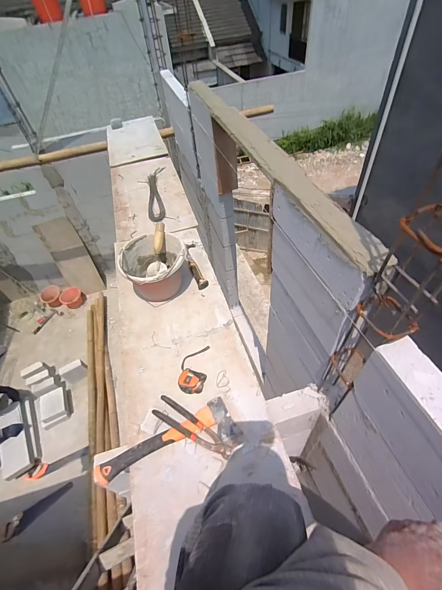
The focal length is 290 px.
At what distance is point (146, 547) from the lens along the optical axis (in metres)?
0.603

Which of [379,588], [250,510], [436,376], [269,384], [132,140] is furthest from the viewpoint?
[132,140]

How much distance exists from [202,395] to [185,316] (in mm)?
294

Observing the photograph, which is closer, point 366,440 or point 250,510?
point 250,510

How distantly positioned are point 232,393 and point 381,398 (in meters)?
0.374

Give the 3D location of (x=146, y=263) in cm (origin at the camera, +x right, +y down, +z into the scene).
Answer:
(-29.3, -12.1, 112.5)

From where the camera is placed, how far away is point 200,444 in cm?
70.7

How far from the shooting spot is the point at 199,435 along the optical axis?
71.6cm

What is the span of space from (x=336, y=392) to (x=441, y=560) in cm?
60.5

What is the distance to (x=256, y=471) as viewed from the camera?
0.685 meters

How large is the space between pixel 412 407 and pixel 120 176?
1845 millimetres

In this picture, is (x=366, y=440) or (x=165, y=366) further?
(x=165, y=366)

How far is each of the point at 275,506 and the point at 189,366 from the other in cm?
54.4

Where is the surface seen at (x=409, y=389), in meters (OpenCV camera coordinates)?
(0.329, 0.165, 0.502)

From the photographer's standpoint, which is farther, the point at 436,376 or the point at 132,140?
the point at 132,140

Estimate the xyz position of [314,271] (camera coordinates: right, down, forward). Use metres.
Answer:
(0.232, -0.059, 0.716)

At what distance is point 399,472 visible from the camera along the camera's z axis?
1.980 ft

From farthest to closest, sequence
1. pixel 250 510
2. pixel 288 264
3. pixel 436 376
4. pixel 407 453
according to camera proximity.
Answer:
1. pixel 288 264
2. pixel 407 453
3. pixel 436 376
4. pixel 250 510

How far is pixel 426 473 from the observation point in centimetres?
52.7

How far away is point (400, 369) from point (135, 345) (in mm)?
722

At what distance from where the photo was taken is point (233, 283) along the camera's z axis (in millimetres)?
2032

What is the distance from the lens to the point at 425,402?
0.485 meters

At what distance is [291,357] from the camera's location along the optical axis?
3.586 feet
